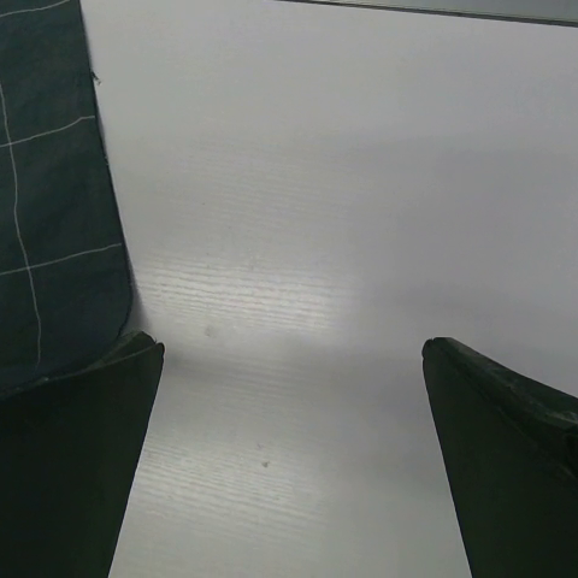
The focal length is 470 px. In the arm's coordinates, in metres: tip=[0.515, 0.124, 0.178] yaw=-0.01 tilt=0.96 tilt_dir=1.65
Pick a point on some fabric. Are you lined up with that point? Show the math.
Fabric: at (24, 295)
Spot straight below the gripper: (322, 335)
Error right in the image ≈ -0.213 m
Error up in the image ≈ 0.025 m
Image right, in the arm's axes = (cos(yaw), sin(yaw)) = (cos(-0.01), sin(-0.01)) = (1.000, -0.010)
Image up, in the arm's axes = (-sin(yaw), cos(yaw)) = (0.010, 1.000)
Move = error right * image right + error up * image up = -0.213 * (1.000, -0.010) + 0.025 * (0.010, 1.000) = (-0.213, 0.027) m
Goal = tip + move = (0.515, 0.124) + (-0.213, 0.027) = (0.302, 0.151) m
Length of the move = sqrt((-0.213)^2 + 0.027^2) = 0.215 m
Lined up (within 0.02 m)? 0.215 >= 0.02, so no
